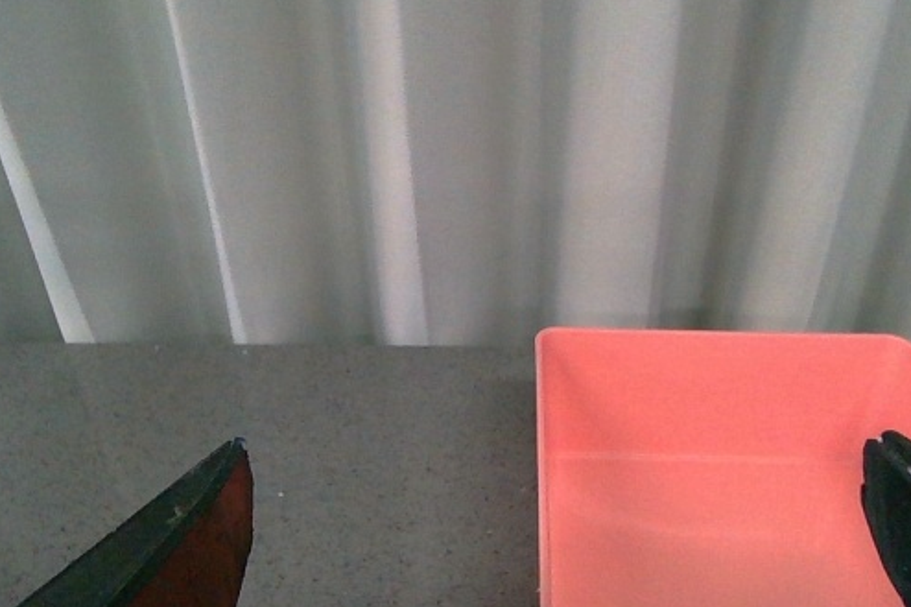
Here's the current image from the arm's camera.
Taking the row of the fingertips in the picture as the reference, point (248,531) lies below it.
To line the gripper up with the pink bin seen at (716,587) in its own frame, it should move 12.8 centimeters to the right and 29.4 centimeters down.
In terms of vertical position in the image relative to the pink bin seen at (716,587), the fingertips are further up.
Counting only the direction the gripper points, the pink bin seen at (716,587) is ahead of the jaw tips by 20.8 centimeters.
